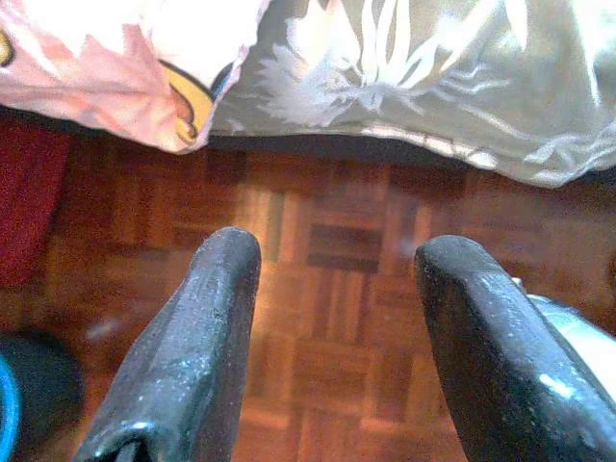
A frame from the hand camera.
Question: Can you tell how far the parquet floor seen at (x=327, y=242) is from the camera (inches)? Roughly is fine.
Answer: 27in.

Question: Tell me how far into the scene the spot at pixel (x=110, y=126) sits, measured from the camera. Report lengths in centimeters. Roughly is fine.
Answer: 34cm.

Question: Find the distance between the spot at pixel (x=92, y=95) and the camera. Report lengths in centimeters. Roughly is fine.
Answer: 31cm.

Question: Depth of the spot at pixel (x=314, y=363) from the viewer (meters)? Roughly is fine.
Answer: 0.70m.

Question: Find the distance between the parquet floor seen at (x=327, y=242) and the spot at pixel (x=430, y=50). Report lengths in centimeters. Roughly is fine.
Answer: 45cm.

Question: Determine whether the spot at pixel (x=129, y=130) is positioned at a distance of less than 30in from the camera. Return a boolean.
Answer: True

